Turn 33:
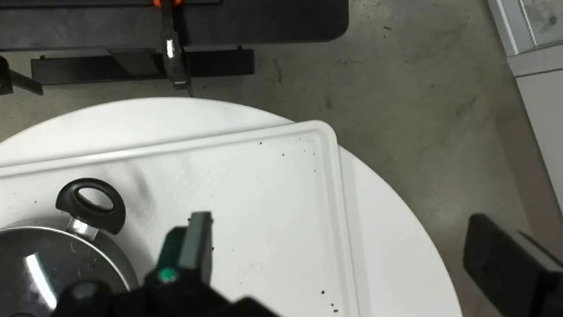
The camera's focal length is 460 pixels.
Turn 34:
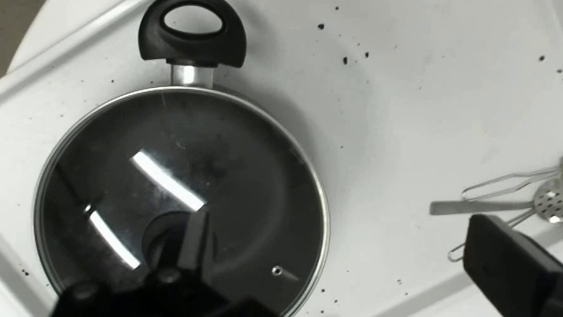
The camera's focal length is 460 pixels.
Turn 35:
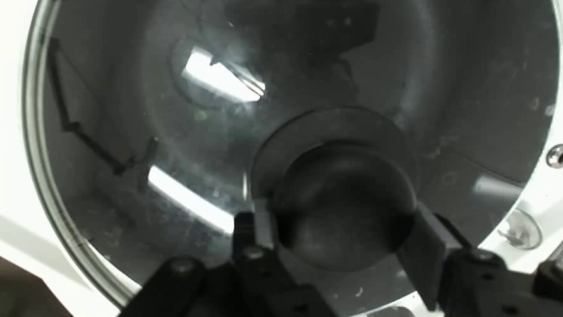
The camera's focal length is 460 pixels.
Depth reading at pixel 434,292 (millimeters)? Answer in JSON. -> {"estimate_mm": 141}
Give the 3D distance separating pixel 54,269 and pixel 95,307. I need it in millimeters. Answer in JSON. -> {"estimate_mm": 66}
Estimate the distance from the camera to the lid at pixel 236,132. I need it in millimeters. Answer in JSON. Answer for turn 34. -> {"estimate_mm": 425}
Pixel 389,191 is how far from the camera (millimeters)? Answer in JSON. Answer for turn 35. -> {"estimate_mm": 154}
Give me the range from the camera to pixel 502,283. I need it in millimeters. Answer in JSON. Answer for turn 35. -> {"estimate_mm": 116}
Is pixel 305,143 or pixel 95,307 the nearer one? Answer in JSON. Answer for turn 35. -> {"estimate": "pixel 305,143"}
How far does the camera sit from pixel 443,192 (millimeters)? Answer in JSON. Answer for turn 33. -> {"estimate_mm": 1622}
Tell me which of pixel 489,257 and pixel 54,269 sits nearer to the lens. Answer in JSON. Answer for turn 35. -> {"estimate": "pixel 489,257"}
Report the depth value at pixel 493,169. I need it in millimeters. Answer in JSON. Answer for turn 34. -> {"estimate_mm": 529}
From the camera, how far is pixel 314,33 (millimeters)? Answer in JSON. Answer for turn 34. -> {"estimate_mm": 473}
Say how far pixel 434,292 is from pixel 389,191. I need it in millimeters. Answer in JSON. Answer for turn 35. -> {"estimate_mm": 34}
